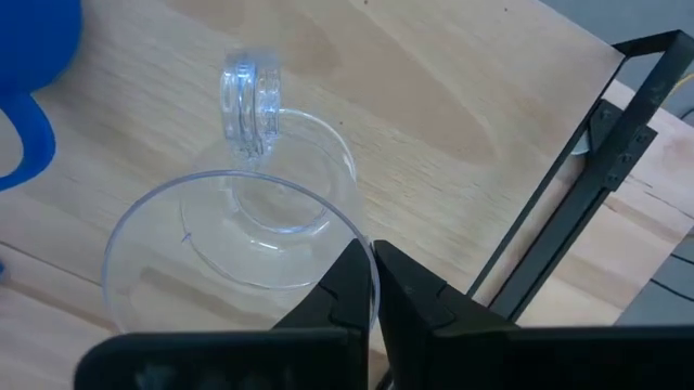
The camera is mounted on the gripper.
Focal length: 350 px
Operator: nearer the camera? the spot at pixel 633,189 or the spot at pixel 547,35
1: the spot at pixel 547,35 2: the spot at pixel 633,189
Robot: 1
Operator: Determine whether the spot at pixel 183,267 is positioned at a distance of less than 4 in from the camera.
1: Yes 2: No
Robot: 2
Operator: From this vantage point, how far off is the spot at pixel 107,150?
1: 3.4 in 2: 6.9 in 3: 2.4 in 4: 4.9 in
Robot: 2
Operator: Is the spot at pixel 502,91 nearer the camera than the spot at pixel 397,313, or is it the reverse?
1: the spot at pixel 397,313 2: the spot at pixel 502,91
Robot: 1
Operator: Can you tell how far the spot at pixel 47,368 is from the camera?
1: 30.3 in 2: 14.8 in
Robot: 2
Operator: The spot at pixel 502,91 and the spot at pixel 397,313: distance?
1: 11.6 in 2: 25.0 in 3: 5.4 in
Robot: 3
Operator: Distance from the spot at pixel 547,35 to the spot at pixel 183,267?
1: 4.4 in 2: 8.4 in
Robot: 2
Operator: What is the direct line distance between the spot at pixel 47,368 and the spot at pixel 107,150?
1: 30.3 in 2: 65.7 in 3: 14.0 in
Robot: 3
